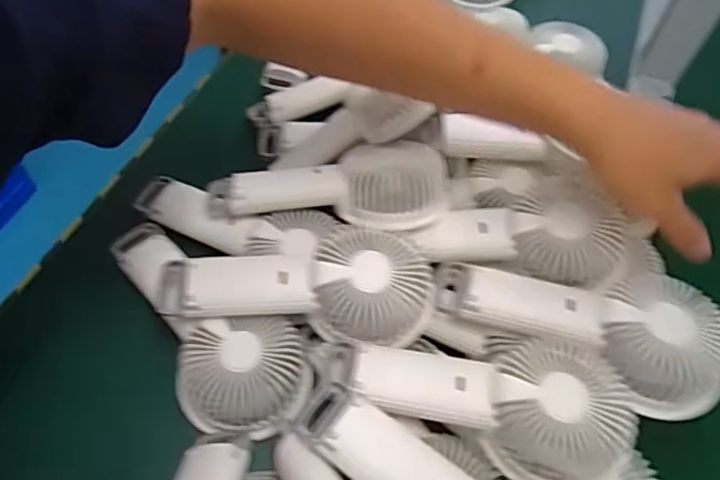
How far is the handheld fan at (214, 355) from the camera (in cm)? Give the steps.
Opposite edges: (155, 225), (248, 439)
Actual size ~ 16.4 cm
Size in pixels = sqrt((248 - 155)**2 + (439 - 225)**2) = 233 px
Focal length ~ 600 px
Distance = focal length * actual size / size in pixels = 600 * 16.4 / 233 = 42.2 cm
